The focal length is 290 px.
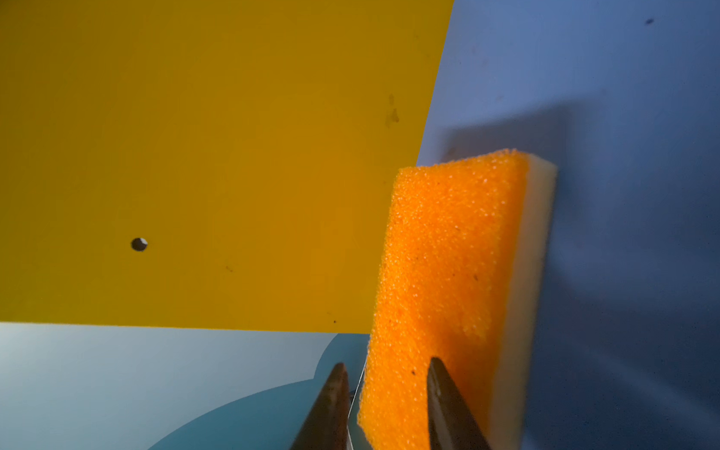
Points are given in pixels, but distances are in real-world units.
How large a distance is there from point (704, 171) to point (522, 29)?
8.3 cm

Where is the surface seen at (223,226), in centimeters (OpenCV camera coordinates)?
(-6.7, 0.0, 14.9)

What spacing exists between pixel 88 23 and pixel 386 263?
155 mm

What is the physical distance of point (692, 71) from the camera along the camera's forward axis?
0.06 meters

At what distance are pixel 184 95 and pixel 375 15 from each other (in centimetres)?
10.4

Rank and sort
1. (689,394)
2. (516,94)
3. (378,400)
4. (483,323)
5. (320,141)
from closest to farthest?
(689,394)
(483,323)
(516,94)
(378,400)
(320,141)

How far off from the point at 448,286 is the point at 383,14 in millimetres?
142

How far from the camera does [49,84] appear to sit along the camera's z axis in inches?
4.77

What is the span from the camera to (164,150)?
136mm

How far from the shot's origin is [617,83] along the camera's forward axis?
7.3 centimetres

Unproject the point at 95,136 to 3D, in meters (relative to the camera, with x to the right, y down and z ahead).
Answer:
(-0.110, -0.035, 0.128)

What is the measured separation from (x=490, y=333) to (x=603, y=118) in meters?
0.07

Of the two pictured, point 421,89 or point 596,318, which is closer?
point 596,318

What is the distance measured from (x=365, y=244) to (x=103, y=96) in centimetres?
13.5

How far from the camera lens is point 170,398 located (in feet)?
1.70

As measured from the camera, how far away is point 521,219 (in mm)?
83

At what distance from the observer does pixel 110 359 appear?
0.47 m

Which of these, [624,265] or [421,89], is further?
[421,89]

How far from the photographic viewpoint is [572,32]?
87 mm

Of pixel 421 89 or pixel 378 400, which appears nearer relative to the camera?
pixel 378 400

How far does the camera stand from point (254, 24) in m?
0.14

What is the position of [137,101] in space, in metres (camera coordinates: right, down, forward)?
(-0.096, -0.050, 0.130)

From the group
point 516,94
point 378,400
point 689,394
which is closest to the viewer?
point 689,394
